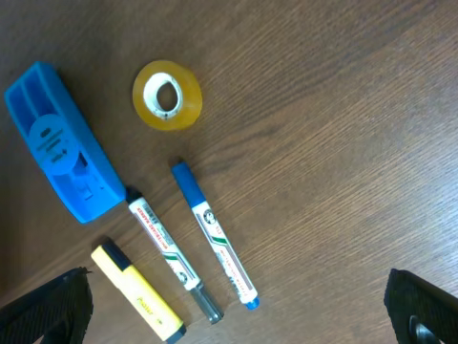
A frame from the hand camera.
How far must the end effector travel sideways and vertically to aim directly at the tape roll, in mm? A rough figure will do.
left: 65; up: 40
How big is the gap between the gripper tips and the blue case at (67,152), in mm? A rough figure will do.
240
hmm, the highlighter at (114,263)... left of my hand or right?
left
Please say whether the blue marker at (181,172) lies to the right of the robot's hand.
nope
